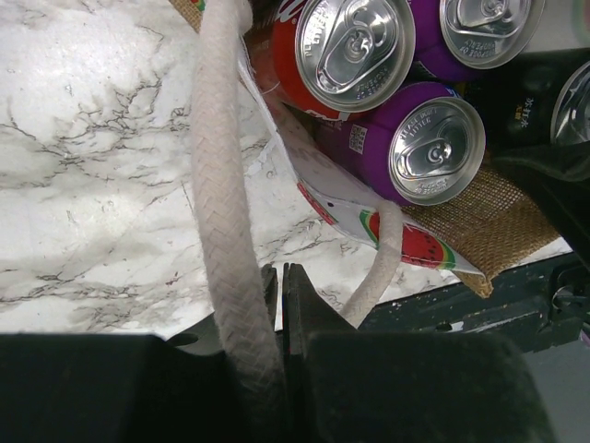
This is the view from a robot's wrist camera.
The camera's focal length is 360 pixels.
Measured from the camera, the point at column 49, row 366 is 3.2 cm away.
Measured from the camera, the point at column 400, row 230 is 15.5 cm away.
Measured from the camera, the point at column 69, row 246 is 26.3 cm away.
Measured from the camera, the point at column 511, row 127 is 17.2 cm away.
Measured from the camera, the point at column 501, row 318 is 40.0 cm away.
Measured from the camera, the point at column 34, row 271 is 26.4 cm away.
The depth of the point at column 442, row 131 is 17.3 cm.
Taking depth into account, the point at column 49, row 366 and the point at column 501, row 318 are 45.4 cm apart.
